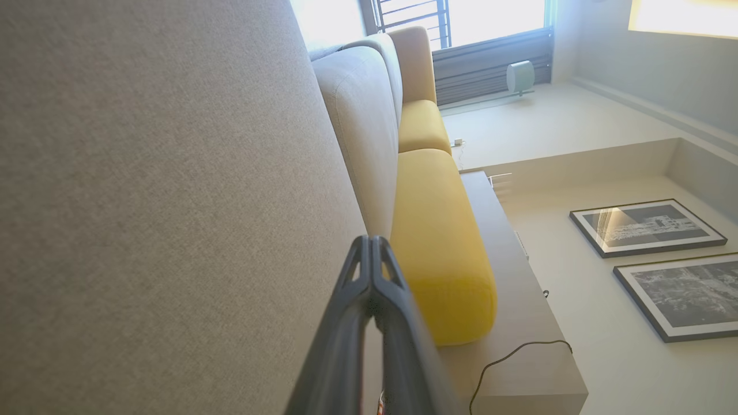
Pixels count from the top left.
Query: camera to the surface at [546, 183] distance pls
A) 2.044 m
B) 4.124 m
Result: A)
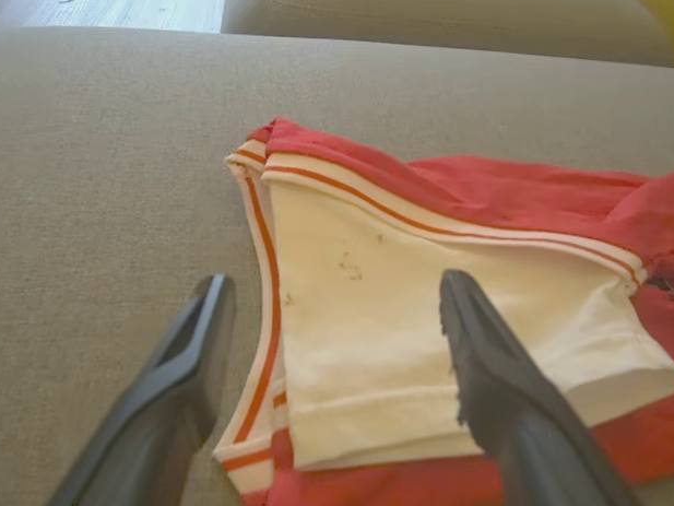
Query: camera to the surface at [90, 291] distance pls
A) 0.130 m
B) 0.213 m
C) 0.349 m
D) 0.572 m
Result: B)
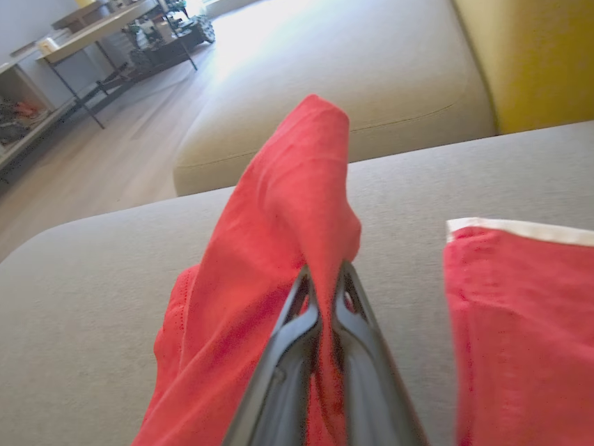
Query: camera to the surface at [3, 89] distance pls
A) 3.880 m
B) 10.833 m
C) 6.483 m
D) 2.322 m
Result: D)
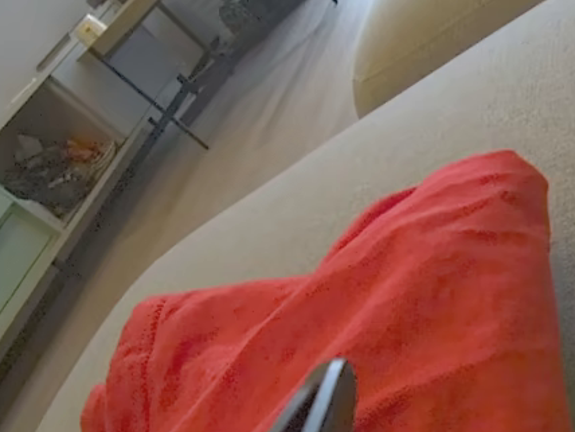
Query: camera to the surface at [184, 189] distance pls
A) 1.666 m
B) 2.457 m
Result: B)
